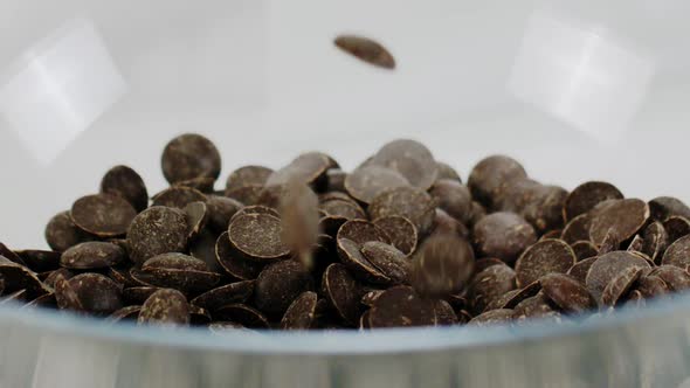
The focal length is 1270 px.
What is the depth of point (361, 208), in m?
0.286
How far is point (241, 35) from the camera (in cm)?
32.7
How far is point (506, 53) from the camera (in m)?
0.328
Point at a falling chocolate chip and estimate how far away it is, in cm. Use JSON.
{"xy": [366, 50], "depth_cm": 31.4}
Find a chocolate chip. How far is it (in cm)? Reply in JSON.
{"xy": [178, 278], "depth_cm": 24.6}
